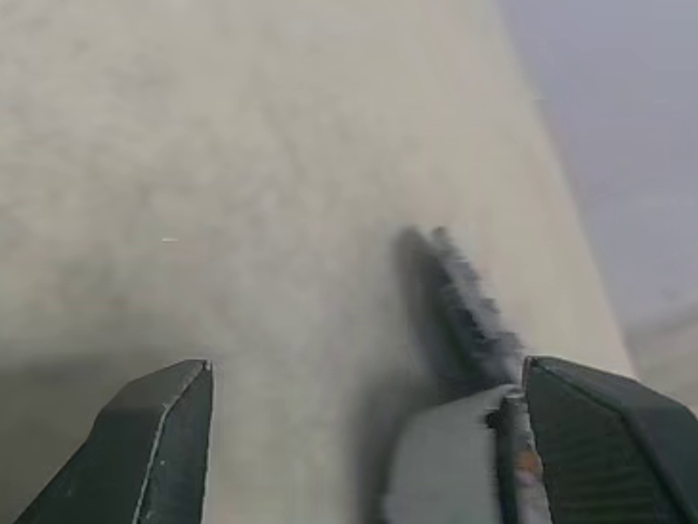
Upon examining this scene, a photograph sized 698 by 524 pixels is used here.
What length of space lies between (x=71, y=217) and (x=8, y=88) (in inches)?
0.78

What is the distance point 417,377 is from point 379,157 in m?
0.075

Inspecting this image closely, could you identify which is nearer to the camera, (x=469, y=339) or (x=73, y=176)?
(x=73, y=176)

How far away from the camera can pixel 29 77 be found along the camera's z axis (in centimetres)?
10.9

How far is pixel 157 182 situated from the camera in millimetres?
128

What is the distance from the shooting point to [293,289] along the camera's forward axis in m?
0.160

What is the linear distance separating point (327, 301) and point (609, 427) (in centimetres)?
10.1

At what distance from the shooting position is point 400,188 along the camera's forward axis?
25.1cm

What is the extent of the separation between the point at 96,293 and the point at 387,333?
10.7 cm

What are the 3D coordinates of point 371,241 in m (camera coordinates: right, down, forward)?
(0.006, -0.005, 0.213)

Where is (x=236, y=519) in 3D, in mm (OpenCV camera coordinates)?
(-18, 41, 115)

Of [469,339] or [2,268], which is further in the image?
[469,339]

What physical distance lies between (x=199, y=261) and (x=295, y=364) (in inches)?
1.25

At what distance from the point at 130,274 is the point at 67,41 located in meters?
0.040

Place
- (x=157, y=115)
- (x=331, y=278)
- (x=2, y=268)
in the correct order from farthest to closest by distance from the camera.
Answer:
1. (x=331, y=278)
2. (x=157, y=115)
3. (x=2, y=268)

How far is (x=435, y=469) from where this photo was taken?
0.502ft

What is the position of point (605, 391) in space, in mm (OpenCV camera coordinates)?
(28, 14, 84)

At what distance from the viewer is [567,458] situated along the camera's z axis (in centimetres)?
9.2

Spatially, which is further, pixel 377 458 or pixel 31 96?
pixel 377 458

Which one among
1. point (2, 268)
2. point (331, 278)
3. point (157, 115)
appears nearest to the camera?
point (2, 268)

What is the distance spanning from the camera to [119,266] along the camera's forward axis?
0.365 feet

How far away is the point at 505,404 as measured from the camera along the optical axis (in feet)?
0.515

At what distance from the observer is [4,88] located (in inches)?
4.07
